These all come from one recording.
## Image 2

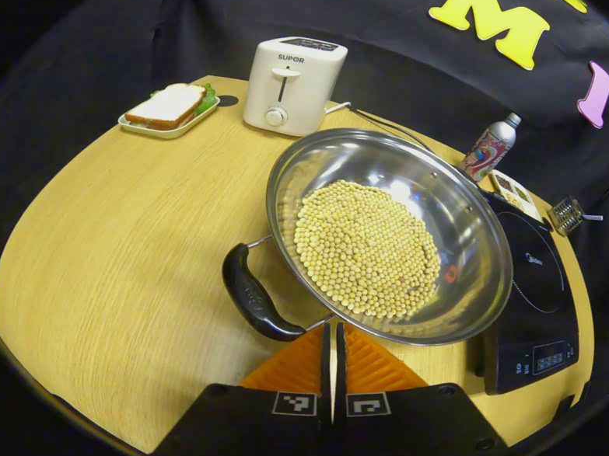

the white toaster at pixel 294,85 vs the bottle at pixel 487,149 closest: The white toaster.
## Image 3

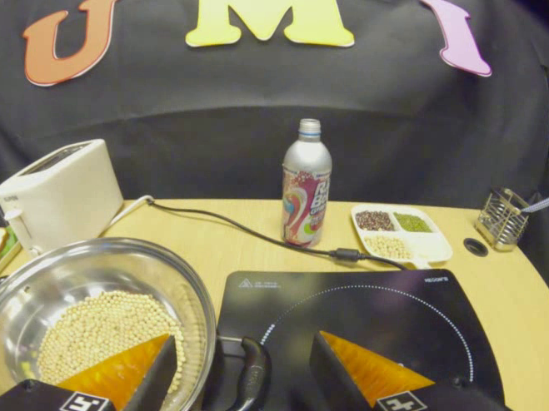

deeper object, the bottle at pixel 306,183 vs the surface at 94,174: The surface at 94,174.
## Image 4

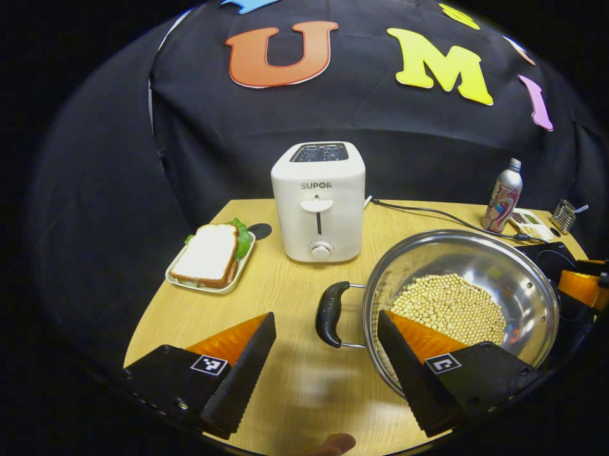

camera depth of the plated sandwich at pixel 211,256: 28.0 cm.
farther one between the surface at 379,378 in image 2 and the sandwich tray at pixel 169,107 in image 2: The sandwich tray at pixel 169,107 in image 2.
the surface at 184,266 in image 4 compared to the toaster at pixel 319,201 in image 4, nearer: The toaster at pixel 319,201 in image 4.
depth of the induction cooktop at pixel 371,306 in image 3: 24.1 cm.
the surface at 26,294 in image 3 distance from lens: 20.3 cm.
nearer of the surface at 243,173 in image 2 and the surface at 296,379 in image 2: The surface at 296,379 in image 2.
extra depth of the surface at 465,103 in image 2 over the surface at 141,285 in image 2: 30.3 cm.
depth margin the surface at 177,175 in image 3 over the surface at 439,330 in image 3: 43.1 cm.
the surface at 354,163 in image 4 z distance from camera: 23.6 cm.
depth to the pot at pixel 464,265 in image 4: 22.3 cm.
